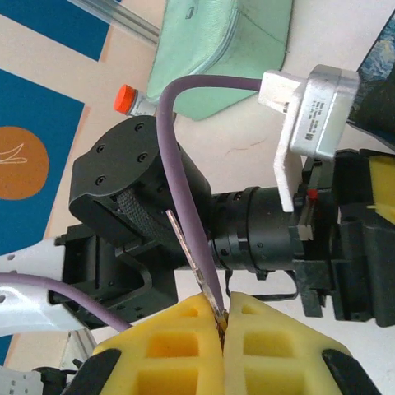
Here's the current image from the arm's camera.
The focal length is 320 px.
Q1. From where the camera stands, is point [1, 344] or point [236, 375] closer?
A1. Point [236, 375].

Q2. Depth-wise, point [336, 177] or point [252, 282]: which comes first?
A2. Point [336, 177].

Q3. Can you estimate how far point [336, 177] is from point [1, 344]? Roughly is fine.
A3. About 34 inches.

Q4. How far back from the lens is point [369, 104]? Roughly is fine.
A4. About 8 inches.

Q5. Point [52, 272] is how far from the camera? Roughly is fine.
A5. About 9 inches.

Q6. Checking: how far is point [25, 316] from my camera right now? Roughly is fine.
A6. About 9 inches.

